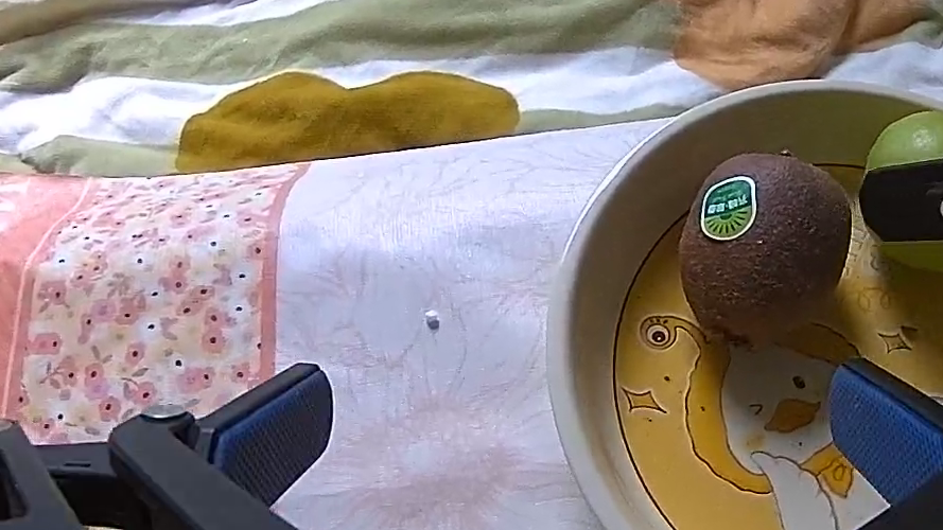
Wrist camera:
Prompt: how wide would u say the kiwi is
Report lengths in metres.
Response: 0.049 m

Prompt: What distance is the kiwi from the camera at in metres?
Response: 0.219 m

